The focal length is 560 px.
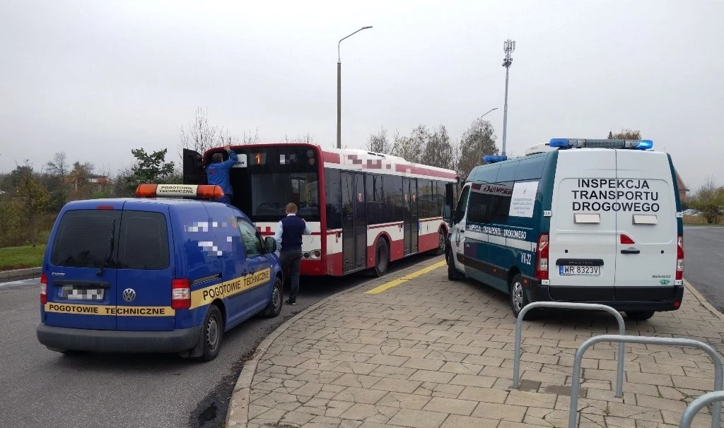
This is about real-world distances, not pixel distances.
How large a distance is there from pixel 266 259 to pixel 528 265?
12.2ft

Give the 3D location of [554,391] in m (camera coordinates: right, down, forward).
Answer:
(1.74, 1.61, 5.06)

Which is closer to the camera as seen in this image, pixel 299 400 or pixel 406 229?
pixel 299 400

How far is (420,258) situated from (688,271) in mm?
7424

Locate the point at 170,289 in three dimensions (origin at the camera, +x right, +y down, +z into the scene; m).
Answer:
(-1.96, 0.77, 5.72)

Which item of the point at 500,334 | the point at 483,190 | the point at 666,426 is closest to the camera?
the point at 666,426

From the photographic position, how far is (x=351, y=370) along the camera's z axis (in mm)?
5770

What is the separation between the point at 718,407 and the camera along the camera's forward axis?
11.4 feet

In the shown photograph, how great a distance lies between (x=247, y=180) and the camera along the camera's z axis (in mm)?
10828

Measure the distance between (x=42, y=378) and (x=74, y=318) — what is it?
684 mm

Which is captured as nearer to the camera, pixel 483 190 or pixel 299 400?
pixel 299 400

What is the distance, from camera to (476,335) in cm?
719

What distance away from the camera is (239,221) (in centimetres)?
760

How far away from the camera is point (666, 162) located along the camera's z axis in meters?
7.34

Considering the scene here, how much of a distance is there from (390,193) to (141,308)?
27.7 feet

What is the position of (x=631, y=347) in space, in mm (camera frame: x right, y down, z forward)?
(3157, 1568, 6547)

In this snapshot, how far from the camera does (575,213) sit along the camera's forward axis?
7297mm

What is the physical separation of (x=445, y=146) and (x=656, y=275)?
38.5m

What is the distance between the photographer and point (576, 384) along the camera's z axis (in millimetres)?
3969

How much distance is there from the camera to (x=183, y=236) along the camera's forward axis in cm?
588

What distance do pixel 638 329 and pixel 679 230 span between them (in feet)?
4.77

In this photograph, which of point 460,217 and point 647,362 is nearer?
point 647,362

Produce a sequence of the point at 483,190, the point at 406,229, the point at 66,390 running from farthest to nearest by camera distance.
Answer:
the point at 406,229
the point at 483,190
the point at 66,390
